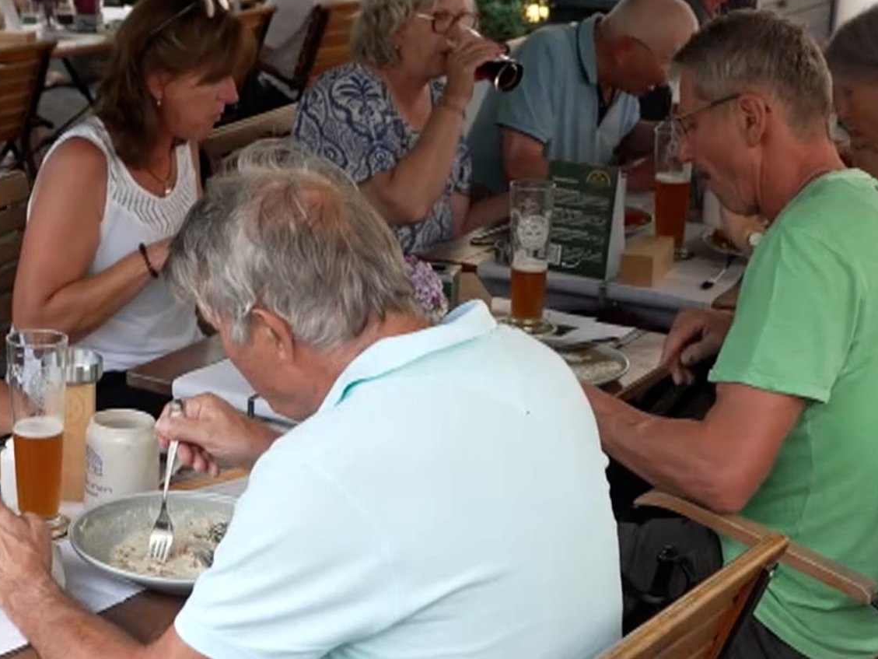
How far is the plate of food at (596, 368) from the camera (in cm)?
341.0
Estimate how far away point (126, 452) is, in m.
2.508
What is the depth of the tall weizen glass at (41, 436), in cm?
247.5
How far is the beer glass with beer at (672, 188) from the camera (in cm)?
432.4
